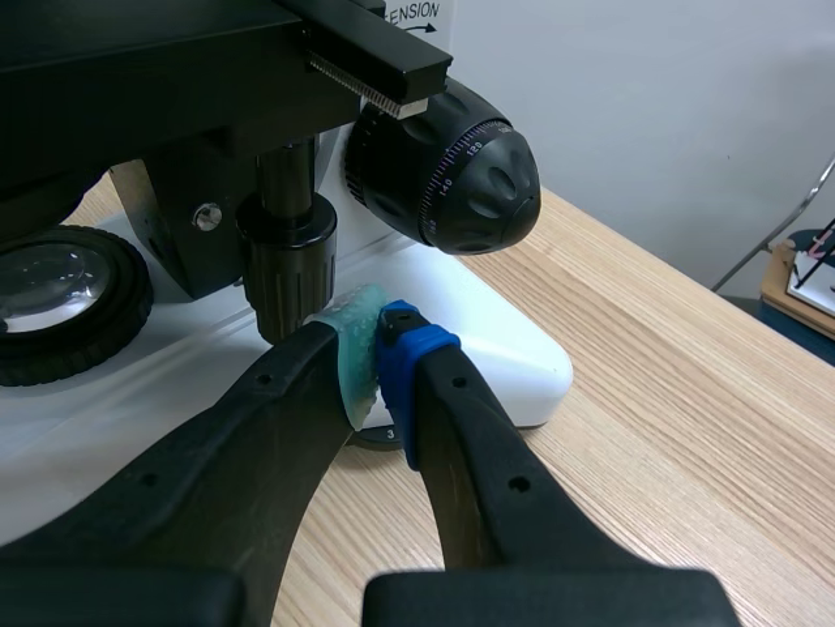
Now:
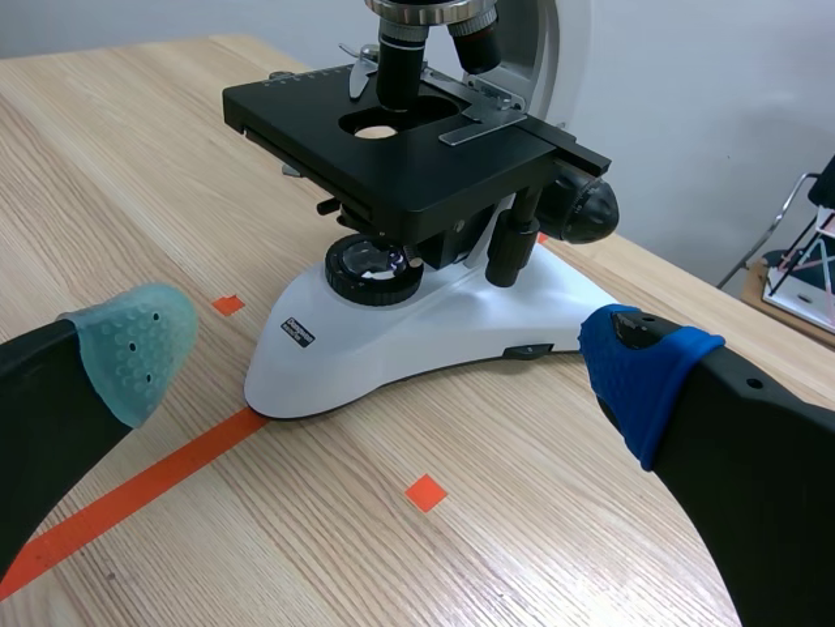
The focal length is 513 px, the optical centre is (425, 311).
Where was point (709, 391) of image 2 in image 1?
on the gripper
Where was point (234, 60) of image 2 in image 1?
out of view
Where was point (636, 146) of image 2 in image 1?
[644, 102]
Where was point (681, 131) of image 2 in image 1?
[700, 83]
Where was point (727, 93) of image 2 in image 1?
[760, 34]
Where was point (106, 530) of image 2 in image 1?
out of view
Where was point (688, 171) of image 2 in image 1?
[705, 133]
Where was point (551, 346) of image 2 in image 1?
hidden
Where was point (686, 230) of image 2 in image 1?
[700, 204]
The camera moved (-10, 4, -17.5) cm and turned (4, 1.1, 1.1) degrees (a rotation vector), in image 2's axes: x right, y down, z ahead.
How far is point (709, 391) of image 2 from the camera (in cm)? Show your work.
Match in image 1: it moves with the camera, so can't triangulate
Depth by eye ~ 8.2 cm
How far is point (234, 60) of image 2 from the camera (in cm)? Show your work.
Match in image 1: out of view, so can't triangulate
Depth by eye ~ 77.1 cm
